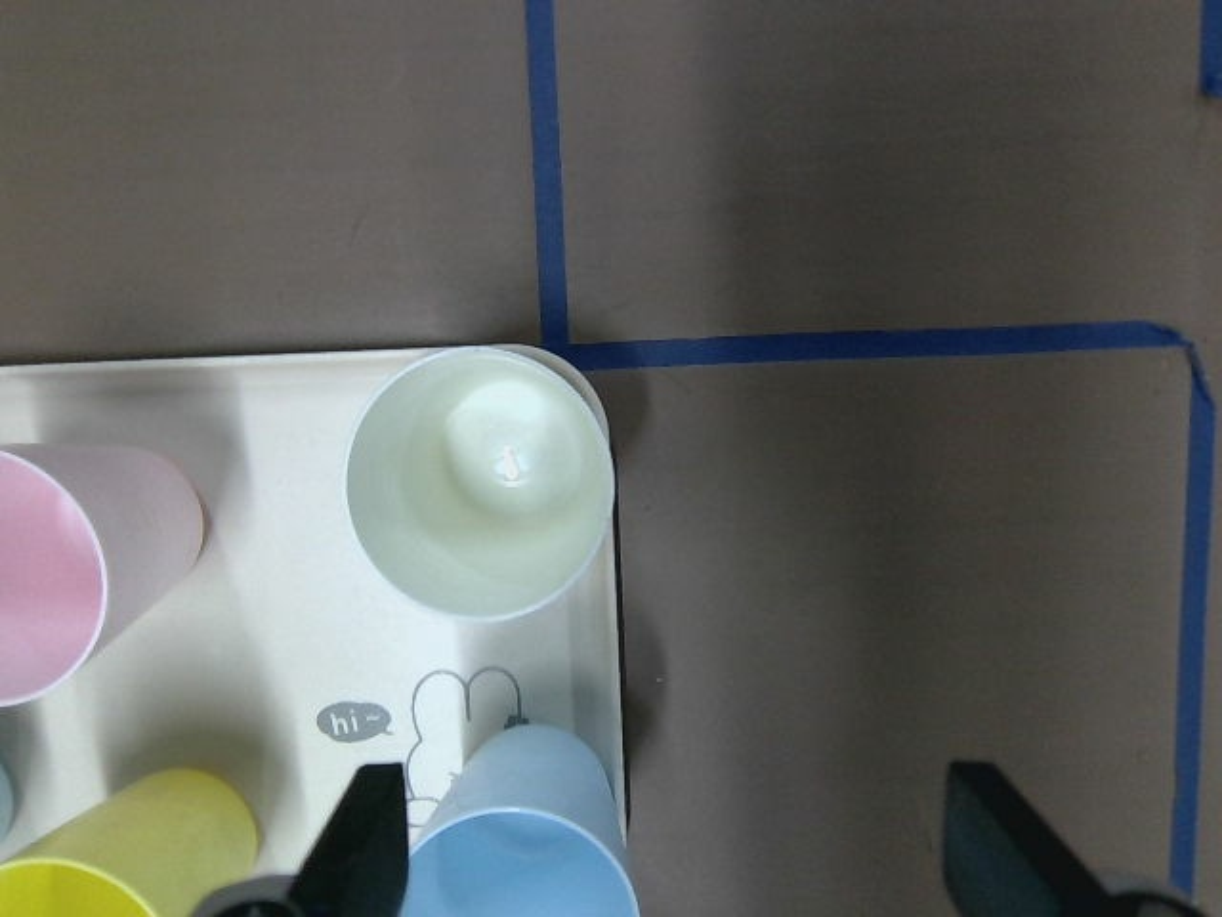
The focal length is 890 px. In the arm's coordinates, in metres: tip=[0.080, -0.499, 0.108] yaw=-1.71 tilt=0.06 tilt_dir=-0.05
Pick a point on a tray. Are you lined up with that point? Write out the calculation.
Tray: pixel (281, 669)
Going straight down, the gripper lands at: (660, 625)
Error right in the picture: about -0.120 m
Error up in the picture: about -0.013 m
Picture right, in the arm's axes = (cos(yaw), sin(yaw)) = (cos(-1.71), sin(-1.71)) = (-0.139, -0.990)
Picture up, in the arm's axes = (-sin(yaw), cos(yaw)) = (0.990, -0.139)
Move = error right * picture right + error up * picture up = -0.120 * (-0.139, -0.990) + (-0.013) * (0.990, -0.139) = (0.004, 0.121) m
New position = tip + move = (0.080, -0.499) + (0.004, 0.121) = (0.084, -0.378) m
Length of the move = sqrt(0.004^2 + 0.121^2) = 0.121 m
Lined up (within 0.02 m)? 0.121 >= 0.02, so no
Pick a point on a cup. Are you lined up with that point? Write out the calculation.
Cup: pixel (100, 520)
Going straight down, the gripper lands at: (660, 625)
Error right in the picture: about -0.148 m
Error up in the picture: about 0.041 m
Picture right, in the arm's axes = (cos(yaw), sin(yaw)) = (cos(-1.71), sin(-1.71)) = (-0.139, -0.990)
Picture up, in the arm's axes = (-sin(yaw), cos(yaw)) = (0.990, -0.139)
Move = error right * picture right + error up * picture up = -0.148 * (-0.139, -0.990) + 0.041 * (0.990, -0.139) = (0.061, 0.141) m
New position = tip + move = (0.080, -0.499) + (0.061, 0.141) = (0.141, -0.358) m
Length of the move = sqrt(0.061^2 + 0.141^2) = 0.154 m
Lined up (within 0.02 m)? 0.154 >= 0.02, so no
